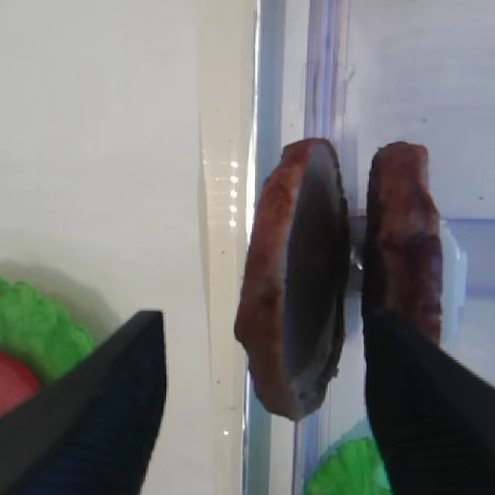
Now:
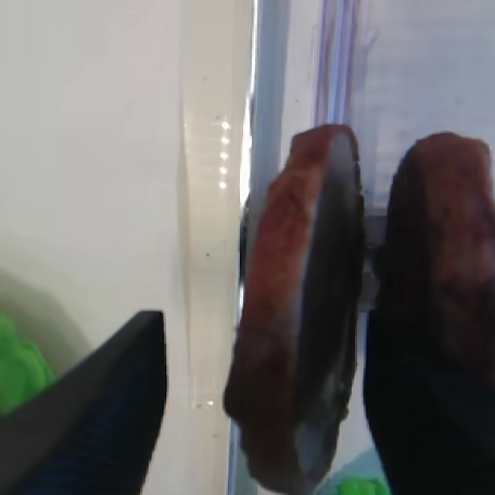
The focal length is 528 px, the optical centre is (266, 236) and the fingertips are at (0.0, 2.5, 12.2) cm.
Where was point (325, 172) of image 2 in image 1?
[305, 168]
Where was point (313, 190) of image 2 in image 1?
[295, 180]
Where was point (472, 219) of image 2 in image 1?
[406, 196]
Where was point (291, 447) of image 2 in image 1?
[281, 364]
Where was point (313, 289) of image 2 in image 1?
[297, 251]
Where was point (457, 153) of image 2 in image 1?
[402, 153]
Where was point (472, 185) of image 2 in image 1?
[409, 174]
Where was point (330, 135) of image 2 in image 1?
[310, 144]
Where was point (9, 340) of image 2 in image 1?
[65, 323]
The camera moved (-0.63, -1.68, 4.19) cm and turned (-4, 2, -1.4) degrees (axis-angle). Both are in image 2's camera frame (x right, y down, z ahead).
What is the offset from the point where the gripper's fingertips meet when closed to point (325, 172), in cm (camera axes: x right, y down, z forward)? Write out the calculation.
Match in image 1: (305, 168)
Lens distortion: small
Without the rotation = (305, 168) rotated by (4, -2, 1.4) degrees = (289, 131)
Parallax in y = 131 - 172 = -41 px
Pixels from centre = 131 - 236 = -105 px
Depth = (focal length · move down - pixels from centre · move ahead) / parallax = (528 · (-1.68) - (-105) · 4.19) / (-41) = (-887.04 - (-439.95)) / (-41) = -447.09 / (-41) = 10.9 cm
Right of the camera = (x - centre x) · depth / focal length = (325 - 266) · 10.9 / 528 = 1.2 cm
Down from the camera = (y - centre y) · depth / focal length = (172 - 236) · 10.9 / 528 = -1.3 cm
Offset = (right, down, depth) - fingertips = (1.2, -1.3, 10.9) - (0.0, 2.5, 12.2) = (1.2, -3.8, -1.3) cm
Between the fingers? no
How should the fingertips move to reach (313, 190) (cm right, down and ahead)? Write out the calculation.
Match in image 1: (295, 180)
Lens distortion: small
Without the rotation = (295, 180) rotated by (4, -2, 1.4) degrees = (279, 143)
Parallax in y = 143 - 190 = -47 px
Pixels from centre = 143 - 236 = -93 px
Depth = (focal length · move down - pixels from centre · move ahead) / parallax = (528 · (-1.68) - (-93) · 4.19) / (-47) = (-887.04 - (-389.67)) / (-47) = -497.37 / (-47) = 10.6 cm
Right of the camera = (x - centre x) · depth / focal length = (313 - 266) · 10.6 / 528 = 0.9 cm
Down from the camera = (y - centre y) · depth / focal length = (190 - 236) · 10.6 / 528 = -0.9 cm
Offset = (right, down, depth) - fingertips = (0.9, -0.9, 10.6) - (0.0, 2.5, 12.2) = (0.9, -3.4, -1.6) cm
Between the fingers? no
